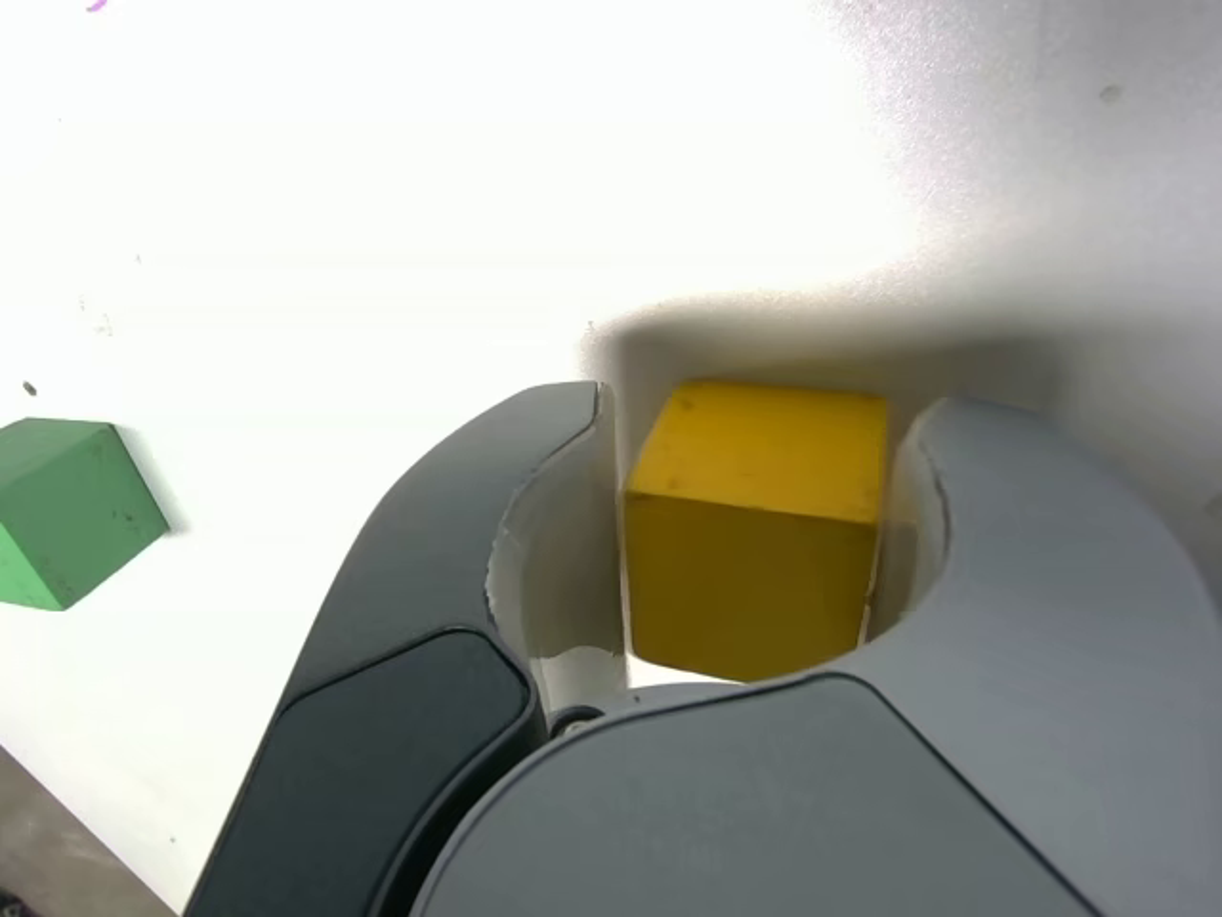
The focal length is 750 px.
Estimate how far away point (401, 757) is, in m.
0.064
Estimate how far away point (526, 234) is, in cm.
14.5
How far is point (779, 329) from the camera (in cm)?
13.9
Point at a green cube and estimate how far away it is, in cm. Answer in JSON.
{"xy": [79, 507], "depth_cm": 21.3}
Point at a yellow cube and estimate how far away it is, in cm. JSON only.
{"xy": [753, 497], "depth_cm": 11.2}
